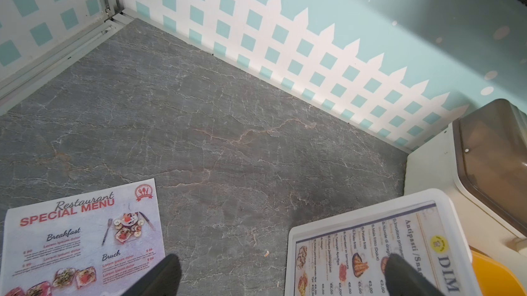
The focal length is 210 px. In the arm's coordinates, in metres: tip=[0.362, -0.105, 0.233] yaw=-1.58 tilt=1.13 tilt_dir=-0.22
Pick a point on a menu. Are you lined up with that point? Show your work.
Menu: at (84, 243)
Going straight down, the gripper lands at: (210, 292)
Error right in the picture ~ -0.148 m
Error up in the picture ~ 0.043 m
Picture right, in the arm's axes = (cos(yaw), sin(yaw)) = (cos(-1.58), sin(-1.58)) = (-0.009, -1.000)
Picture up, in the arm's axes = (-sin(yaw), cos(yaw)) = (1.000, -0.009)
Move = error right * picture right + error up * picture up = -0.148 * (-0.009, -1.000) + 0.043 * (1.000, -0.009) = (0.044, 0.148) m
Target = tip + move = (0.362, -0.105) + (0.044, 0.148) = (0.406, 0.043) m
Distance to move = sqrt(0.044**2 + 0.148**2) = 0.154 m
Lined up (within 0.02 m)? 0.154 >= 0.02, so no
